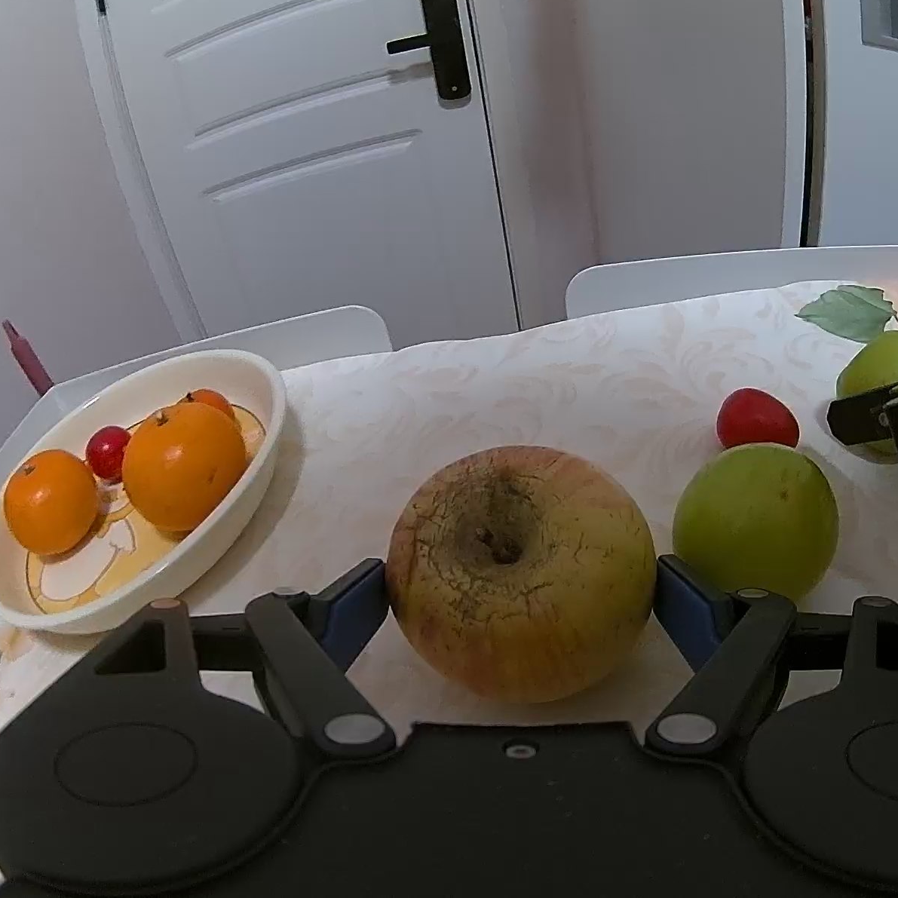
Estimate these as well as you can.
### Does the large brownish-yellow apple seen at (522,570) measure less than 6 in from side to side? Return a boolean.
true

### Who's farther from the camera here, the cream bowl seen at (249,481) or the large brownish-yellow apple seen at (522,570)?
the cream bowl

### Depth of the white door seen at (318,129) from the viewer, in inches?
37.2 in

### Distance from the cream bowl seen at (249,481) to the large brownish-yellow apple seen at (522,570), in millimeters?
133 mm

